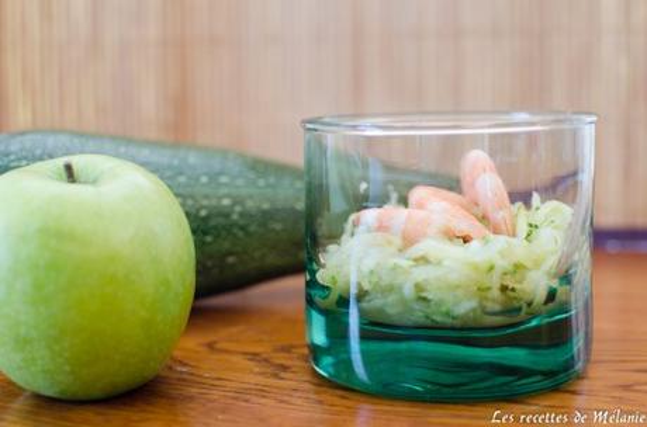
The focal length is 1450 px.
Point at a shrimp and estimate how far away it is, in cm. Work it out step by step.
Location: (422, 222)
Edge pixels: (353, 219), (487, 229)
Size in the image = √((487 − 353)² + (229 − 219)²) = 134 px
True size ≈ 3.7 cm
Depth = focal length × true size ÷ size in the image = 1450 × 3.7 ÷ 134 = 40.0 cm
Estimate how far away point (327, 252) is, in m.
0.42
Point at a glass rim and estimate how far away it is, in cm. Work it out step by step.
Location: (447, 122)
Edge pixels: (301, 125), (597, 120)
Size in the image = √((597 − 301)² + (125 − 120)²) = 296 px
True size ≈ 8.6 cm
Depth = focal length × true size ÷ size in the image = 1450 × 8.6 ÷ 296 = 42.1 cm
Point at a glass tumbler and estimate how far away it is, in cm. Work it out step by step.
Location: (449, 250)
Edge pixels: (311, 349), (592, 149)
Size in the image = √((592 − 311)² + (349 − 149)²) = 345 px
True size ≈ 9.7 cm
Depth = focal length × true size ÷ size in the image = 1450 × 9.7 ÷ 345 = 40.8 cm
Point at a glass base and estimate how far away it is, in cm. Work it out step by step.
Location: (450, 357)
Edge pixels: (312, 354), (585, 357)
Size in the image = √((585 − 312)² + (357 − 354)²) = 273 px
True size ≈ 7.6 cm
Depth = focal length × true size ÷ size in the image = 1450 × 7.6 ÷ 273 = 40.4 cm
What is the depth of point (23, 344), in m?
0.40
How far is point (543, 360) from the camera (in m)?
0.41
